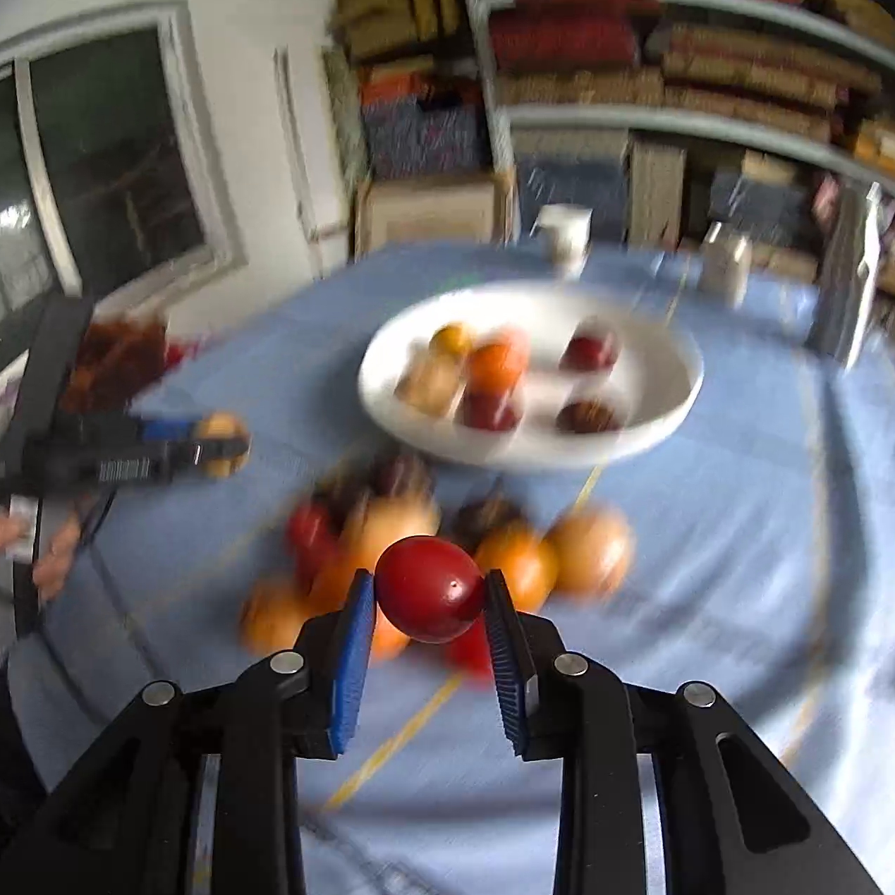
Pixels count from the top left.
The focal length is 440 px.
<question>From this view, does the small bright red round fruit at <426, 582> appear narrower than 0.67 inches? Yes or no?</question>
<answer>no</answer>
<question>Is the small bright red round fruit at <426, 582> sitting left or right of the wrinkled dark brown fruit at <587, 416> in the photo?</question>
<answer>left</answer>
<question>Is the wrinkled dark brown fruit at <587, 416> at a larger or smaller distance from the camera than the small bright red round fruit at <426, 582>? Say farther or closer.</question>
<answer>farther</answer>
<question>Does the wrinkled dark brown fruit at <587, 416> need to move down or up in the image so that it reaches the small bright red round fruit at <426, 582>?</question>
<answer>down</answer>
